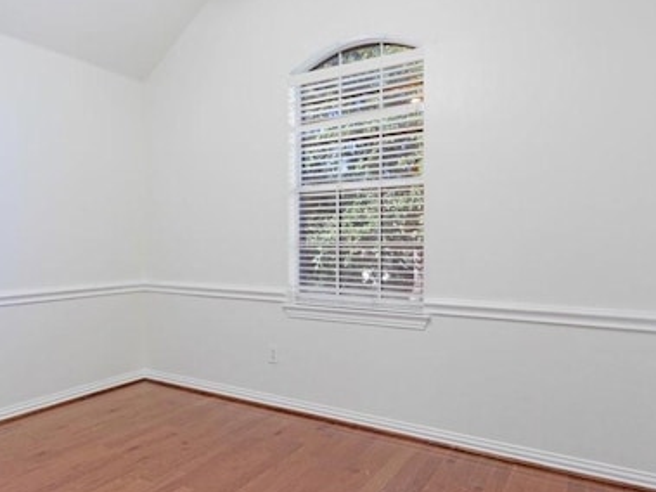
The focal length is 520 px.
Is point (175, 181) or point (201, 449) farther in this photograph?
point (175, 181)

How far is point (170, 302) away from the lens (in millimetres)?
3865

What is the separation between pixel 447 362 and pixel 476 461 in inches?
19.1

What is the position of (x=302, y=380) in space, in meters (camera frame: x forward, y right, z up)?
(3.33, -0.18, -0.85)

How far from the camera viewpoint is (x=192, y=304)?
3.76 m

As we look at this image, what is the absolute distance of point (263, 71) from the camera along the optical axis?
11.2 ft

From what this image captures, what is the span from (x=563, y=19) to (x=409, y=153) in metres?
0.95

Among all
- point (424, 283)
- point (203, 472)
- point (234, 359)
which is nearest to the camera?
point (203, 472)

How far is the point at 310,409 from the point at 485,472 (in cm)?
109

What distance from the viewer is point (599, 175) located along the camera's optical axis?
8.33 feet

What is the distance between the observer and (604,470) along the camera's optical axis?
255 cm

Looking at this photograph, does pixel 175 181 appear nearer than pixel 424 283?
No

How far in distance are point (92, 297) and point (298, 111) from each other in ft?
6.37

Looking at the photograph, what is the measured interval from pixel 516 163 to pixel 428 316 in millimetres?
903

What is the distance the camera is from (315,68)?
334cm

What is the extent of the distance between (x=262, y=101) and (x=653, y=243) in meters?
2.27

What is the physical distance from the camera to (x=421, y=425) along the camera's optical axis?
9.69 ft

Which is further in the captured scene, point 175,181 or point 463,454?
point 175,181

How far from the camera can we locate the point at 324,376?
3251mm

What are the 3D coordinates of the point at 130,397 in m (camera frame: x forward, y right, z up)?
(3.52, -1.38, -1.06)

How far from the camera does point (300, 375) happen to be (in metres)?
3.33

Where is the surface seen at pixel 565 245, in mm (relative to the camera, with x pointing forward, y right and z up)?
(2619, 1095, 7)

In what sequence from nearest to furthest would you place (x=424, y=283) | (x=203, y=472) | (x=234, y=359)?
(x=203, y=472)
(x=424, y=283)
(x=234, y=359)
